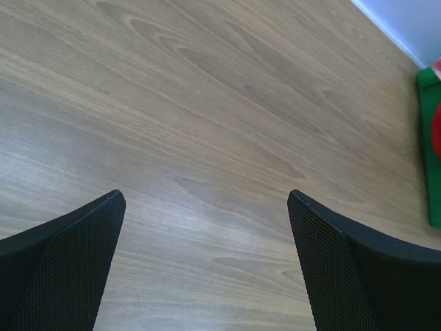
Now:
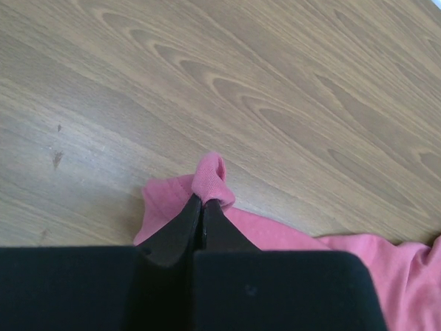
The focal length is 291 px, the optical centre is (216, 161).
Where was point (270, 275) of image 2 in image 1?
on the gripper
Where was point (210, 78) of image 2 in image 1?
[128, 19]
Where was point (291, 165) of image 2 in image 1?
[213, 97]
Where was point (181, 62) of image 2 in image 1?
[97, 3]
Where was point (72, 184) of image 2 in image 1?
out of view
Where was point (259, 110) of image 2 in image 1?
[177, 49]
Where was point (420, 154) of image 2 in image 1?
[323, 91]
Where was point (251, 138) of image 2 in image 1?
[173, 73]
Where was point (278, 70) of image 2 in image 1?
[191, 16]
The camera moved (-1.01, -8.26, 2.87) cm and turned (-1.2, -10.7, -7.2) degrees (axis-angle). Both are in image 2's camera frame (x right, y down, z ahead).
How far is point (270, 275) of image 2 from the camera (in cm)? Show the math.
In image 1: it moves with the camera, so can't triangulate
Estimated depth ≈ 3.1 cm
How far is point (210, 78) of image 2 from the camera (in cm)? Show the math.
In image 1: (128, 19)
Lens distortion: small
With the camera's turn undone = (128, 19) rotated by (1.2, 10.7, 7.2) degrees = (202, 10)
Disparity in y = 10 - 78 = -68 px
Pixels from centre = 10 - 161 = -151 px
Depth = (focal length * move down - pixels from centre * move ahead) / disparity = (291 * (-8.26) - (-151) * 2.87) / (-68) = (-2403.66 - (-433.37)) / (-68) = -1970.29 / (-68) = 29.0 cm
